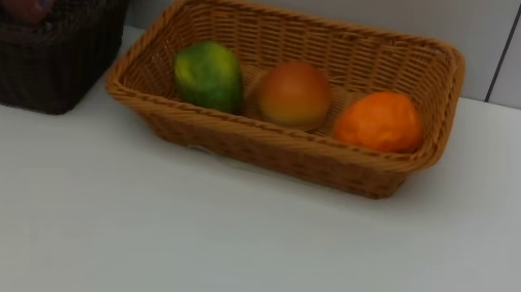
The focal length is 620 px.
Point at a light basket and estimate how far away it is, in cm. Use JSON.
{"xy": [281, 141], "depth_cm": 49.1}
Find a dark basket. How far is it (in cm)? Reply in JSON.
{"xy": [30, 70], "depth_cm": 53.5}
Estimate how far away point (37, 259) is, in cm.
47.0
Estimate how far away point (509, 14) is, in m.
0.555
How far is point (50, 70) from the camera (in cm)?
53.4
